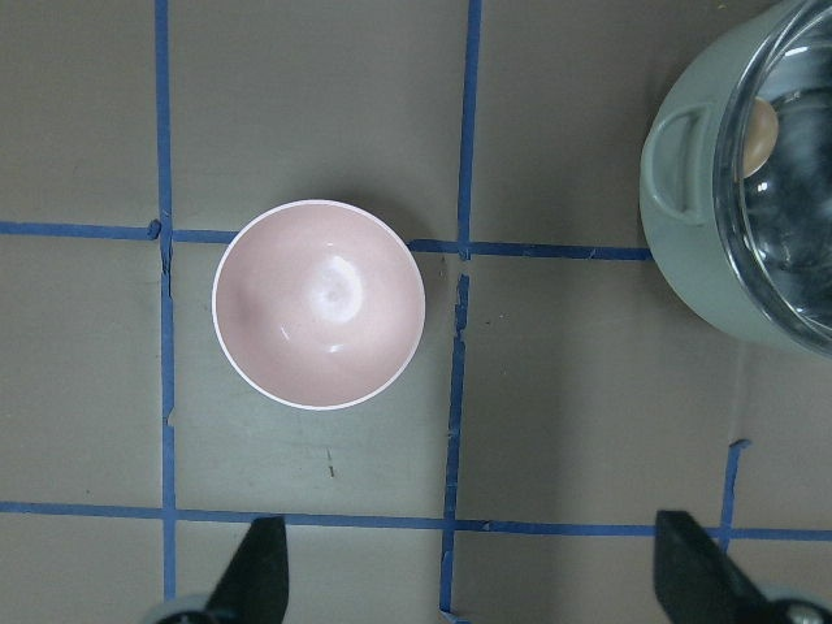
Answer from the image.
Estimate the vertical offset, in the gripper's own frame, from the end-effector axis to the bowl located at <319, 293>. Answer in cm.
It's 4.0cm up.
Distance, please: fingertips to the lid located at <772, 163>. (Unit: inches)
About 16.2in from the lid located at <772, 163>.
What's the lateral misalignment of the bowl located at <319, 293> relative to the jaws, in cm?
About 9.3cm to the left.
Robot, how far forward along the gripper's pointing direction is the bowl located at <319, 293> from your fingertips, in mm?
330mm.
